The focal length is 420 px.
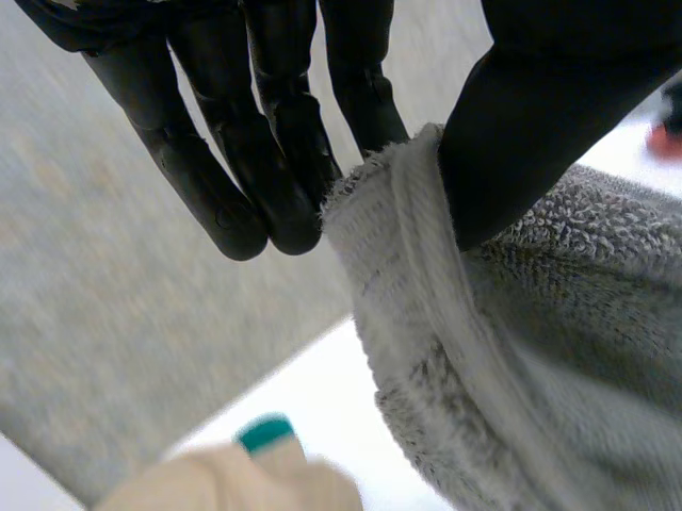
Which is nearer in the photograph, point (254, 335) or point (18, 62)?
point (18, 62)

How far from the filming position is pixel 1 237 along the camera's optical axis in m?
0.56

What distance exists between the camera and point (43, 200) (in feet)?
1.86

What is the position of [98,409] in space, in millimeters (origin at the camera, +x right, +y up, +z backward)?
(-377, -233, -643)

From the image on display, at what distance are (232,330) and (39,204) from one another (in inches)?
12.91

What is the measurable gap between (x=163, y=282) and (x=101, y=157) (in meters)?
0.20

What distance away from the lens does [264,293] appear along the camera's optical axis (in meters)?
0.70

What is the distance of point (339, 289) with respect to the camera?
29.49 inches

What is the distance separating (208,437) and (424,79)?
0.71m

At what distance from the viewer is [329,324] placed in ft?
2.48

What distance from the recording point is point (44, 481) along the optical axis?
0.61 meters

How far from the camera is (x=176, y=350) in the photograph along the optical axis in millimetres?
667

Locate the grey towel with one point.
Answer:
(533, 363)

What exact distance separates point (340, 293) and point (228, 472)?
1.295 feet

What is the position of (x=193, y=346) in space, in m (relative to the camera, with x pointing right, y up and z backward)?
(-0.241, -0.142, -0.676)

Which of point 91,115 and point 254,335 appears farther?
point 254,335

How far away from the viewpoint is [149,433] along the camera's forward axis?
2.221ft
